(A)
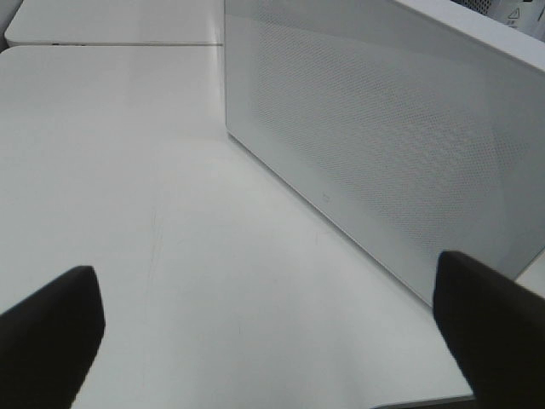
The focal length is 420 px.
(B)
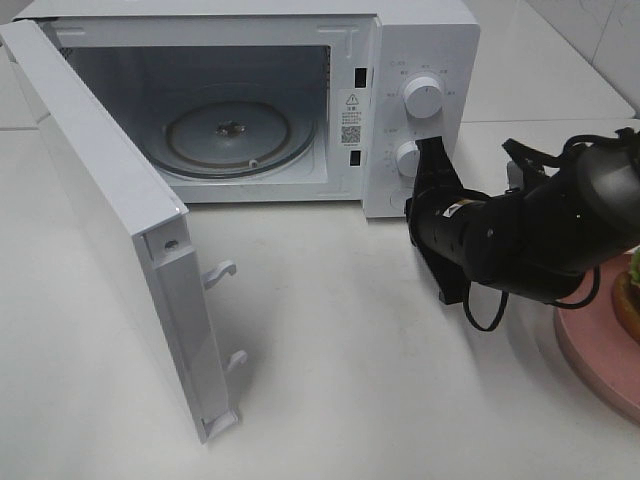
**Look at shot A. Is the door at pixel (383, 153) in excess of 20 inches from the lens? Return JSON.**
{"value": false}

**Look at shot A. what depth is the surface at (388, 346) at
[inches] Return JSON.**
{"value_in": 14.8}

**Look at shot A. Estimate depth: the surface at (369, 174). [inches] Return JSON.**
{"value_in": 14.9}

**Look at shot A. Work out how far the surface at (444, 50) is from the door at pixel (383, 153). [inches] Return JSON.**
{"value_in": 4.0}

